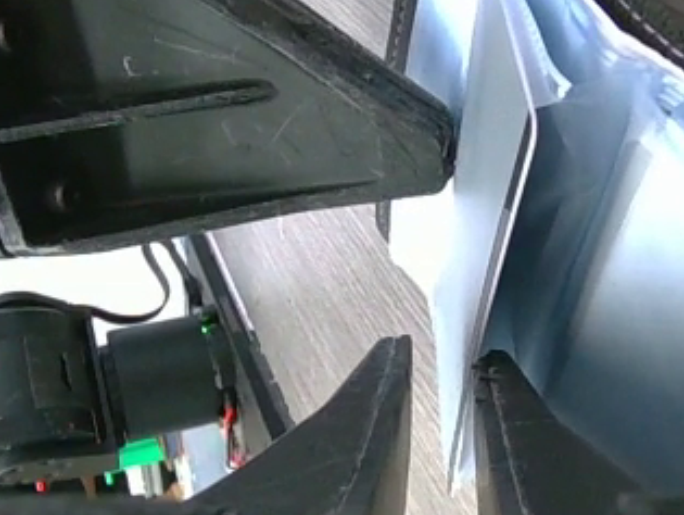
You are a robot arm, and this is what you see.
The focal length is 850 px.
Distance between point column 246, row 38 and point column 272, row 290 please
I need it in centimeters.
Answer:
About 24.5 cm.
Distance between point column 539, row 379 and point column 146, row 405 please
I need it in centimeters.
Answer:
About 34.9 cm.
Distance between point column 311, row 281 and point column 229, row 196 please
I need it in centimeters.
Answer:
About 15.8 cm.
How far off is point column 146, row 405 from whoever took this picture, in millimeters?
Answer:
Around 457 mm.
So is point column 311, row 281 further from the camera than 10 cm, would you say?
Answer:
Yes.
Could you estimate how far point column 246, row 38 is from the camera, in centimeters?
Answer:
That's 15.1 cm.
